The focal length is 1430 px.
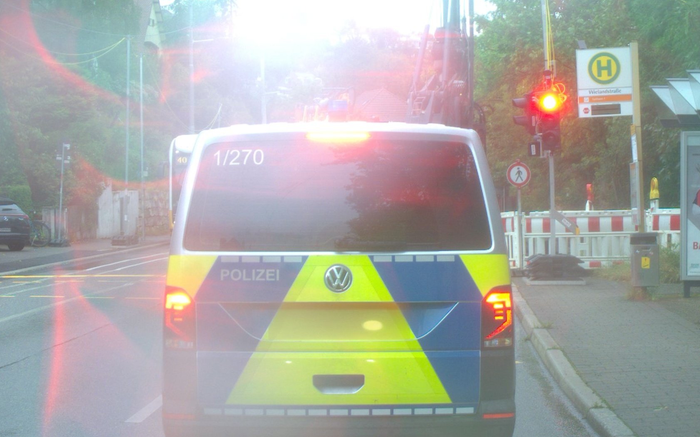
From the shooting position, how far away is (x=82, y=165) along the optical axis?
40.6m

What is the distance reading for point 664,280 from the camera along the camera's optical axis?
18.8 metres

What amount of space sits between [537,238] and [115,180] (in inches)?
977

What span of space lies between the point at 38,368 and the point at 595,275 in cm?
1136

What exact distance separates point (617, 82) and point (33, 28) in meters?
32.7

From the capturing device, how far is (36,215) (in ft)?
121

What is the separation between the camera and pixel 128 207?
48.9 meters

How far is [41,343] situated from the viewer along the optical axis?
49.8ft

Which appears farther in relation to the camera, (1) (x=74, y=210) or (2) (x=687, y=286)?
(1) (x=74, y=210)

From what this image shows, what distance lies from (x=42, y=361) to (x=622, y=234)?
12762 millimetres

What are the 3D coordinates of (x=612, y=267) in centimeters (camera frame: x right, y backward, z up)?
(438, -2391, -81)

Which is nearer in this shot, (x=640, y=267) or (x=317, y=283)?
(x=317, y=283)

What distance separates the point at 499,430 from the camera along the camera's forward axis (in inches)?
275

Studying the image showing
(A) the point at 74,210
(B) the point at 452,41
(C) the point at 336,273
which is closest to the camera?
(C) the point at 336,273

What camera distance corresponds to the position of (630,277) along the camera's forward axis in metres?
22.8

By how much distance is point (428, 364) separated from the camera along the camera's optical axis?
698cm

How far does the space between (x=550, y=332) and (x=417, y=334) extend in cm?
842

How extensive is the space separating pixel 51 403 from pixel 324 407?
4503 millimetres

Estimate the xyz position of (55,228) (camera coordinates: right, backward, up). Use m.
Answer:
(-8.38, -40.71, -0.29)

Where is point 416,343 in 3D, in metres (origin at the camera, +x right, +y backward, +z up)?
(0.33, -7.01, -0.61)

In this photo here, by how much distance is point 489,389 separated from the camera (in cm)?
700

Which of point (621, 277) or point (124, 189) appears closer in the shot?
point (621, 277)

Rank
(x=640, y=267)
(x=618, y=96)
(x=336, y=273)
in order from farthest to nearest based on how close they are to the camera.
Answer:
1. (x=640, y=267)
2. (x=618, y=96)
3. (x=336, y=273)
